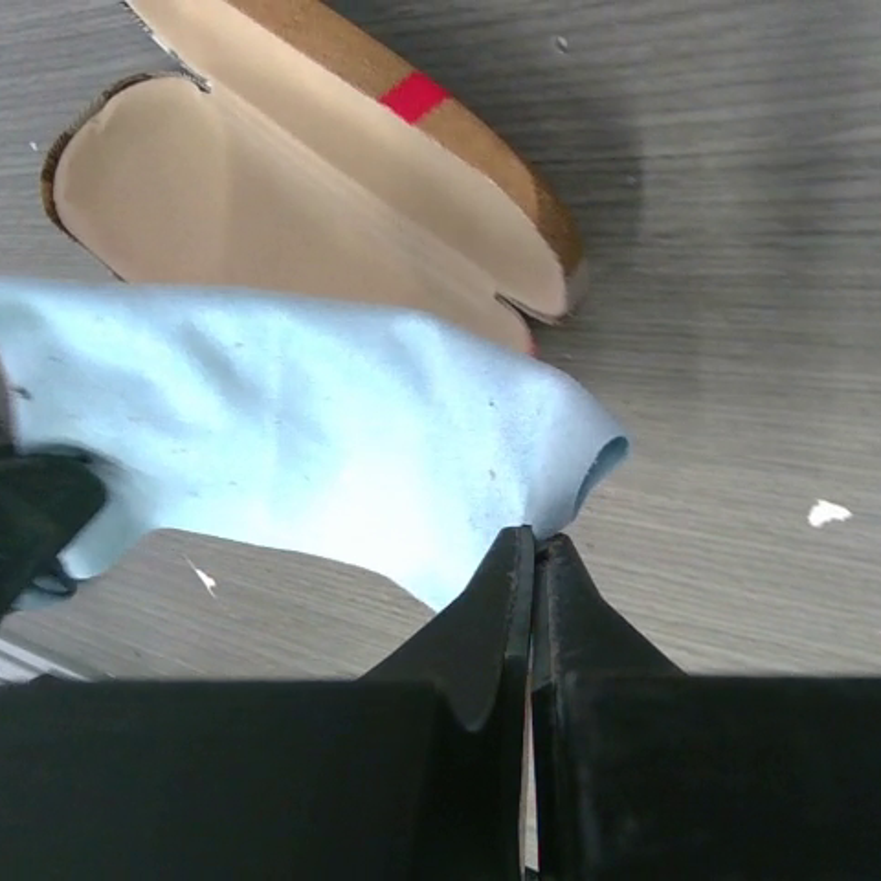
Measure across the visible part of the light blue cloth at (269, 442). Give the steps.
Actual span: about 11.4 cm
Opposite edges: (14, 420), (607, 472)
Apparent span = sqrt((607 - 14)^2 + (472 - 420)^2) = 595 px
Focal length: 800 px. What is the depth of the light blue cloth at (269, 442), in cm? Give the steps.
Depth = focal length * actual span / apparent span = 800 * 11.4 / 595 = 15.3 cm
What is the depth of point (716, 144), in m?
0.177
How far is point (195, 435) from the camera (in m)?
0.157
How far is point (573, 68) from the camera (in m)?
0.186
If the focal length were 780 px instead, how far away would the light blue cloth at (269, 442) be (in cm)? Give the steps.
Depth = focal length * actual span / apparent span = 780 * 11.4 / 595 = 14.9 cm
